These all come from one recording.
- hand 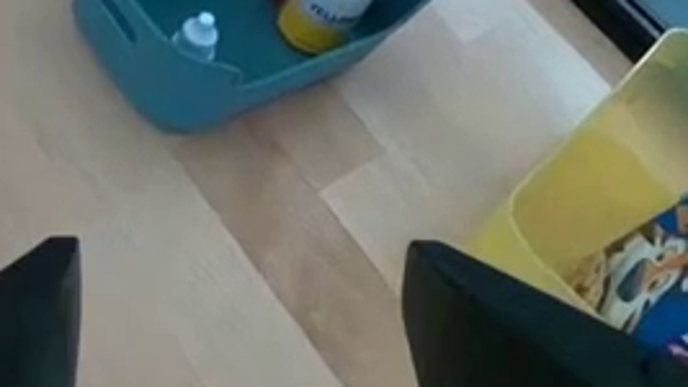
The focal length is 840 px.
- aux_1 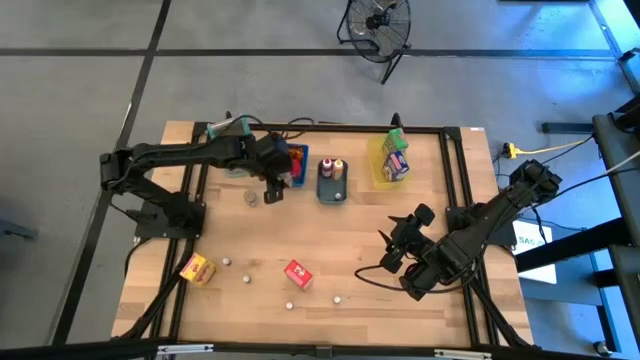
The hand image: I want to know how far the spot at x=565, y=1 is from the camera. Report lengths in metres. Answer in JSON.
{"value_m": 0.520}
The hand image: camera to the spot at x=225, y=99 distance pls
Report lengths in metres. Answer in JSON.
{"value_m": 0.325}
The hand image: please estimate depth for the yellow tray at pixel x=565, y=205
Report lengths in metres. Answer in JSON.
{"value_m": 0.427}
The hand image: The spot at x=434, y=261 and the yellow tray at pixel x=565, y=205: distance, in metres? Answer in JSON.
{"value_m": 0.337}
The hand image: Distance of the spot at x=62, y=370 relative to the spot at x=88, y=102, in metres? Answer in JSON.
{"value_m": 0.262}
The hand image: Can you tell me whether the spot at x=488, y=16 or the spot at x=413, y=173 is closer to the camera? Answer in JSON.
{"value": "spot at x=413, y=173"}
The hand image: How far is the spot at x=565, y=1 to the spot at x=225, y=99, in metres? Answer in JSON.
{"value_m": 0.272}
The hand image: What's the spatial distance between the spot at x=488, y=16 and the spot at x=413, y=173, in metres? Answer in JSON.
{"value_m": 0.133}
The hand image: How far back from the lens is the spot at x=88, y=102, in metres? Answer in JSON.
{"value_m": 0.335}
